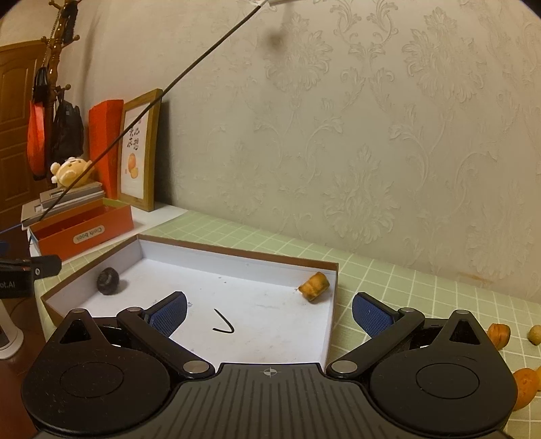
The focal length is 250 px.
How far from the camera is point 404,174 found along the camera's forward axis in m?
0.359

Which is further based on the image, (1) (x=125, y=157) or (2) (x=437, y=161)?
(1) (x=125, y=157)

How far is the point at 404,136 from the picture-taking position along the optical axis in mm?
338

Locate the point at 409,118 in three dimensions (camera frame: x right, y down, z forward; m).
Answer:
(0.219, -0.180, 0.322)

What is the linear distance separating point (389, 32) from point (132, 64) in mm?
853

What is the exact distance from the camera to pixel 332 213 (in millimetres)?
455

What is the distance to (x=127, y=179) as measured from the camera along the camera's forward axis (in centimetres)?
71.3

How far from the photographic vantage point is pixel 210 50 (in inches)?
13.67

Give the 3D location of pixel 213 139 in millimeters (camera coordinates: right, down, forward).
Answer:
(-135, -222, 560)

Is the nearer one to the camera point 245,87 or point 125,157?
point 245,87

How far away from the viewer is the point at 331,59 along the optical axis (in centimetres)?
35.4

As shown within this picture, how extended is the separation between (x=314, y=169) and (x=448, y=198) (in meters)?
0.243

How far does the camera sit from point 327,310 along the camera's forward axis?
0.958 ft

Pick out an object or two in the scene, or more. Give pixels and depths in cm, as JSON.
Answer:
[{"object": "pale embossed wall", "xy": [372, 134], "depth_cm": 36.8}, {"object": "green grid-patterned mat", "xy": [388, 270], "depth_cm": 37.3}, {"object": "shallow brown-edged tray", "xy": [236, 252], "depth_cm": 35.2}, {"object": "orange-brown fruit", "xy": [315, 285], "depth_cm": 29.7}]

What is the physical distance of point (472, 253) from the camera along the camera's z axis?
0.322 metres

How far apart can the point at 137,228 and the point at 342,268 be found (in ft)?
1.515

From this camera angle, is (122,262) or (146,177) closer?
(122,262)

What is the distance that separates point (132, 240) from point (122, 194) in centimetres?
48.0
